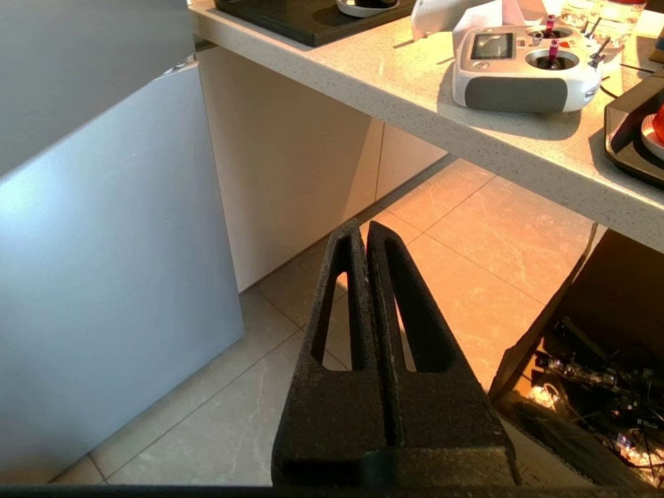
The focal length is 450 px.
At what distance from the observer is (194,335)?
1.060 m

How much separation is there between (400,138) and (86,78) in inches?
39.56

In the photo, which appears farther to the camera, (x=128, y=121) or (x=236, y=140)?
(x=236, y=140)

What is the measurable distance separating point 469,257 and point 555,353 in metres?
0.424

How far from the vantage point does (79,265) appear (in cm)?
74.6

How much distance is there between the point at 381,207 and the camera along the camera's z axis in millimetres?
1618

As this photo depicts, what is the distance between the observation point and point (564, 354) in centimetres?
113.3

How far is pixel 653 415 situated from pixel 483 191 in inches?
36.12

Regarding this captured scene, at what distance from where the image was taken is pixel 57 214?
0.676 m

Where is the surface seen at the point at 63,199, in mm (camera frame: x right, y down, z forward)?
(-409, -76, 672)

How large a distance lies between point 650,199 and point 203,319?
90.7 centimetres

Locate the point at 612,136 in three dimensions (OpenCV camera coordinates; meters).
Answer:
(0.281, -0.113, 0.447)

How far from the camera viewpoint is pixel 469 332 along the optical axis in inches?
50.13

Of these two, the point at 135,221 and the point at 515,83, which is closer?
the point at 515,83

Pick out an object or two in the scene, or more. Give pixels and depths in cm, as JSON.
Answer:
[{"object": "floor tiles", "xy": [490, 236], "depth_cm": 154.8}, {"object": "dark tray", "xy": [656, 173], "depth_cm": 41.8}]

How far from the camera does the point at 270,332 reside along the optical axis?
125.5cm

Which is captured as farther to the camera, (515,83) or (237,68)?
(237,68)

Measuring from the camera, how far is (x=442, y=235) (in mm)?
1542
